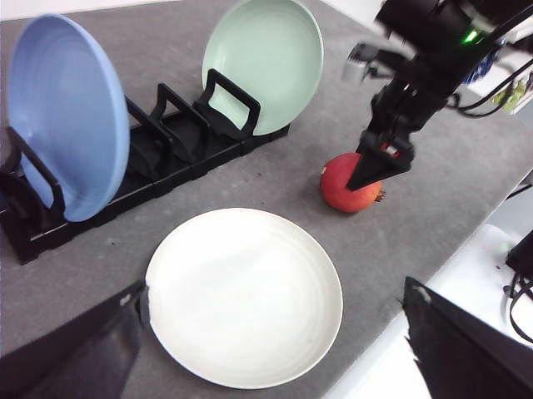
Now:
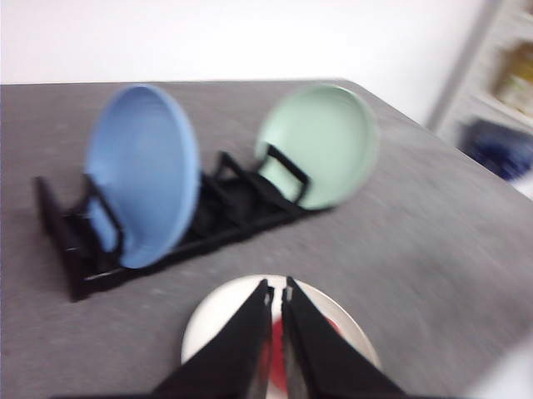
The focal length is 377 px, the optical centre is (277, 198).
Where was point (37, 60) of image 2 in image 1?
out of view
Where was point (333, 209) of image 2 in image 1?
[286, 132]
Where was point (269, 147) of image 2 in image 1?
[210, 73]
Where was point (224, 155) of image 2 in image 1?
[162, 88]
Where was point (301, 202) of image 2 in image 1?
[252, 129]
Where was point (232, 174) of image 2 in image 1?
[174, 108]
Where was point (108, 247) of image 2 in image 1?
[49, 203]
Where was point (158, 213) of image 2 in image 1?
[94, 160]
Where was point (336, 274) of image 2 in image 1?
[294, 198]
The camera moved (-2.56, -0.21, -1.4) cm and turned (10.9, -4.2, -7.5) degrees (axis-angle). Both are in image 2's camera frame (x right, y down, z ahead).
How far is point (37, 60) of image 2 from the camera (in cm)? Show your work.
Same point in image 1: out of view, so can't triangulate
Depth by eye ≈ 68.4 cm
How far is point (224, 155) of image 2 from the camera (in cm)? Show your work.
Same point in image 1: (162, 88)
Lens distortion: small
With the camera's turn undone = (162, 88) rotated by (-10.9, 4.2, 7.5) degrees = (205, 152)
Parallax in x = 205 - 224 = -19 px
Pixels from centre = 205 - 277 = -72 px
Depth = (focal length × move right - pixels from centre × move ahead) / parallax = (377 × (-2.56) - (-72) × (-1.4)) / (-19) = (-965.12 - 100.8) / (-19) = -1065.92 / (-19) = 56.1 cm
